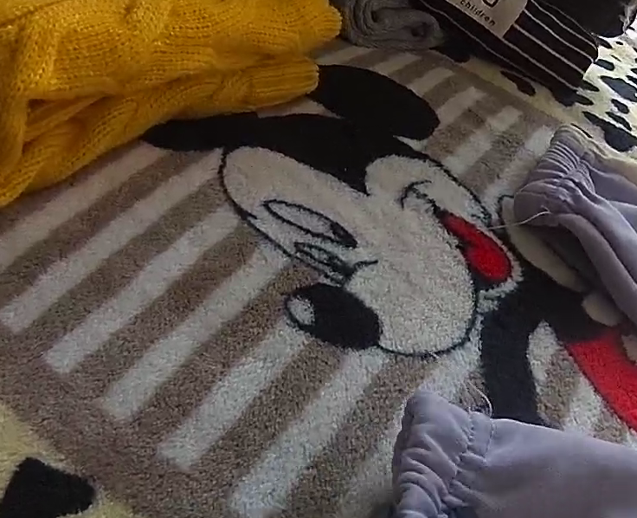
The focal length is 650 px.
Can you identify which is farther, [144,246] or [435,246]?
[435,246]

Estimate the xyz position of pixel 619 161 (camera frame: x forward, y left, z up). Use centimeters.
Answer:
(30.1, -15.0, 5.4)

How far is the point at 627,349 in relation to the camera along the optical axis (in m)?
0.23

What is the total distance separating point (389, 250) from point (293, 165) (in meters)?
0.05

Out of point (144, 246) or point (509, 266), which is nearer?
point (144, 246)

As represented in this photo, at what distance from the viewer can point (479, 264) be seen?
0.24m

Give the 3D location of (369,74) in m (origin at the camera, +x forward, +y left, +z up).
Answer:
(0.336, -0.025, 0.099)

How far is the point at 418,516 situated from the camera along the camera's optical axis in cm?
13.7

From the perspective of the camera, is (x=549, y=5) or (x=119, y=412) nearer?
(x=119, y=412)

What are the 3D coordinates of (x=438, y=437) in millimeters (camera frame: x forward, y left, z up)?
(159, -30, -46)

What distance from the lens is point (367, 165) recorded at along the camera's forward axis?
269 millimetres

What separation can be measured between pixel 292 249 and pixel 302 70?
10.6 cm

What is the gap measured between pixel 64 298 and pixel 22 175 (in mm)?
46

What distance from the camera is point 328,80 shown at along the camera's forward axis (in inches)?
12.60

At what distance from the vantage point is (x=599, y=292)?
9.72 inches

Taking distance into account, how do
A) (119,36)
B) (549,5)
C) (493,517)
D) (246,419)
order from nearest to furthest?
(493,517)
(246,419)
(119,36)
(549,5)

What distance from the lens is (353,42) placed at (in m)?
0.37

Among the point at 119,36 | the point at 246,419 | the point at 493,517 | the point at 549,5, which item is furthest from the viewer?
the point at 549,5

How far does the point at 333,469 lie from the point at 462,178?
0.16m

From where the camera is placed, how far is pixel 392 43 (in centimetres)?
37.6

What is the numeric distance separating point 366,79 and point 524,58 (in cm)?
12.1

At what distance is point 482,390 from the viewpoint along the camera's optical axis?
0.645 feet

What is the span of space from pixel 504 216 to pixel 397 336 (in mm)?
95
